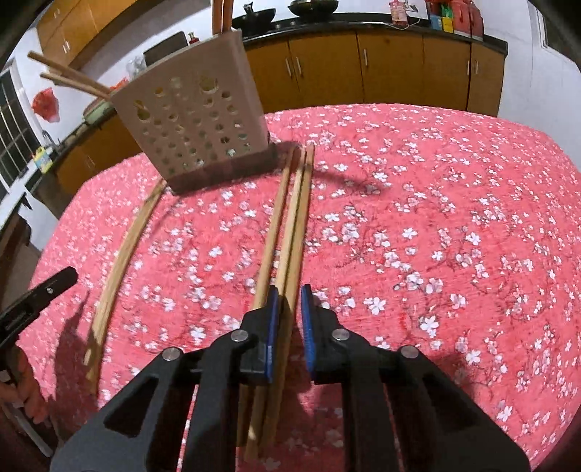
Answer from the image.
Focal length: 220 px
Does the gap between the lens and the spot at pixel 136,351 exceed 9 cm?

Yep.

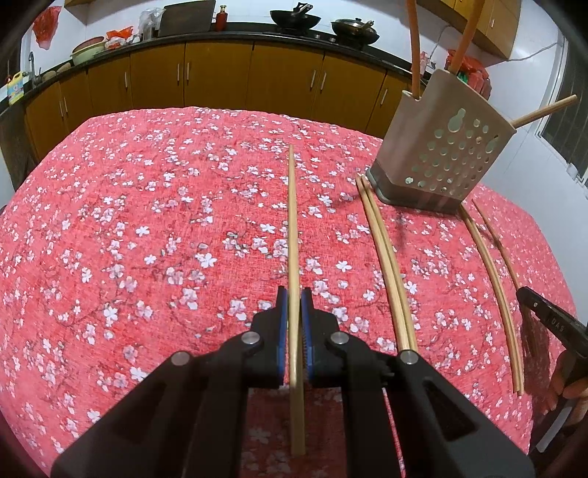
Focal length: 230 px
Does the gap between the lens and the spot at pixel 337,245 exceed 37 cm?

Nope.

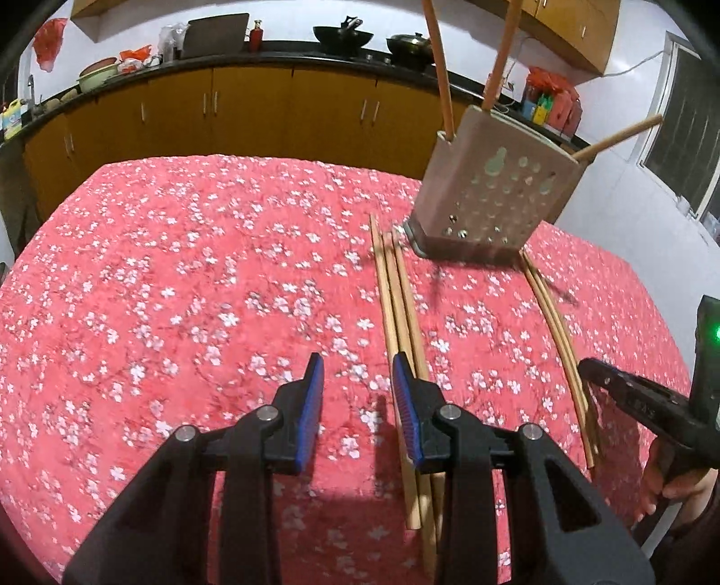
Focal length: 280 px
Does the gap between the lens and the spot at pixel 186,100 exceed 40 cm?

Yep.

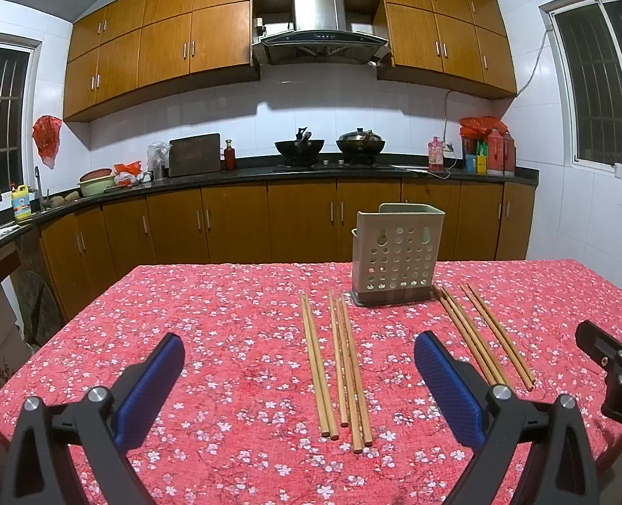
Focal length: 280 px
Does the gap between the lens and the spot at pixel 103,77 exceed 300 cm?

Nope.

